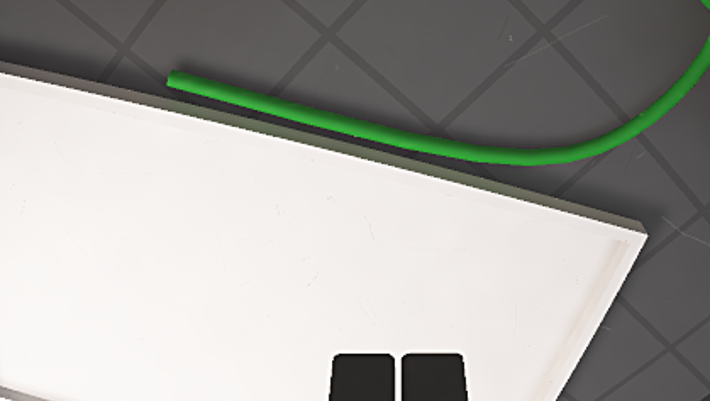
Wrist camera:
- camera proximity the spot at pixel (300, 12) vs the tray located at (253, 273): The spot at pixel (300, 12)
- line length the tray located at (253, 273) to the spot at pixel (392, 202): 2.5 inches
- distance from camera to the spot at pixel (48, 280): 10.9 inches
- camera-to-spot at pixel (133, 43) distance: 9.1 inches
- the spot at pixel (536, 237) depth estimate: 10.2 inches
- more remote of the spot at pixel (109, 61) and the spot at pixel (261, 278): The spot at pixel (261, 278)
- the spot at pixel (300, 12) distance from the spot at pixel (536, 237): 4.7 inches
